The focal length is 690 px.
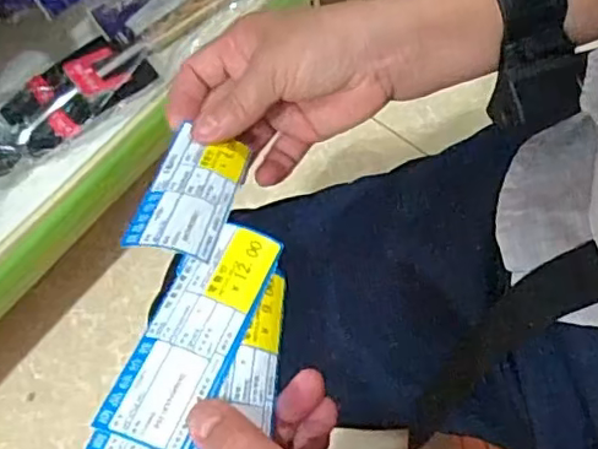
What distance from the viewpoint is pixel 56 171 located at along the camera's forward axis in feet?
2.12

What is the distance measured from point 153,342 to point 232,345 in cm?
3.1

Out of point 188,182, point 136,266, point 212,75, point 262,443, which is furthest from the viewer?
point 136,266

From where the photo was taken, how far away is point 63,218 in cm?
66.2

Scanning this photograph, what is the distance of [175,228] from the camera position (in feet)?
0.98

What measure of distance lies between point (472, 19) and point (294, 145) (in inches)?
4.70

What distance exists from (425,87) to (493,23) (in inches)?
1.89

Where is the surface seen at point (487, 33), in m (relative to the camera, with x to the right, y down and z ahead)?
(0.099, -0.100, 0.348)

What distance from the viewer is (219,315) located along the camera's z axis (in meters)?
0.29

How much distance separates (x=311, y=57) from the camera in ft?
1.10

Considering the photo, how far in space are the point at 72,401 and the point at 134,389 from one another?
20.32 inches

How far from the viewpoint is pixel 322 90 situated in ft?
1.13

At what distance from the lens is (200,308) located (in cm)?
29.5

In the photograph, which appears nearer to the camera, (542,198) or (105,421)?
(105,421)

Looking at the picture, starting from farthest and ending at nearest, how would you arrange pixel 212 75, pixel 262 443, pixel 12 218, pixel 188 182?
pixel 12 218, pixel 212 75, pixel 188 182, pixel 262 443

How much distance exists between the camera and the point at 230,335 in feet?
0.95

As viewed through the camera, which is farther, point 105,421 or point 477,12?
point 477,12

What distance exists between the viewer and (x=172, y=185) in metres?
0.32

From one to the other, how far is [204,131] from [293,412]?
0.15 meters

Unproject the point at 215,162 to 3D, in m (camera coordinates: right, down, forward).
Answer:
(-0.039, -0.030, 0.345)

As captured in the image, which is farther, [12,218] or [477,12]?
[12,218]

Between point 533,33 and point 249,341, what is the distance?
0.701 feet

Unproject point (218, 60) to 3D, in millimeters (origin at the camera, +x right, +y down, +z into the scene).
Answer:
(-41, -88, 378)
